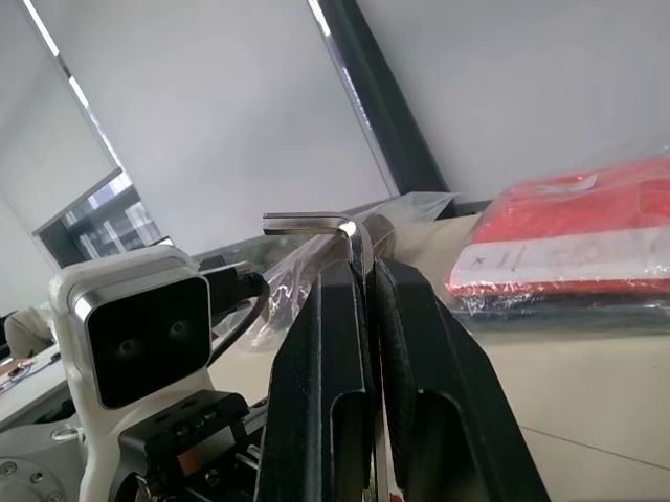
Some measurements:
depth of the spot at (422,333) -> Roughly 0.067 m
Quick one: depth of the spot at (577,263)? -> Roughly 0.303 m
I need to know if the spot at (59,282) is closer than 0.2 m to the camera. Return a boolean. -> True
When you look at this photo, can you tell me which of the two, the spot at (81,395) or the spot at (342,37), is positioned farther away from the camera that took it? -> The spot at (342,37)
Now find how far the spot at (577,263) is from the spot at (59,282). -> Roughly 0.322 m
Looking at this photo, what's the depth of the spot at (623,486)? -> Roughly 0.199 m
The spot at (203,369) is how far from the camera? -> Roughly 0.165 m
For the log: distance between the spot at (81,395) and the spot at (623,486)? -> Roughly 0.246 m
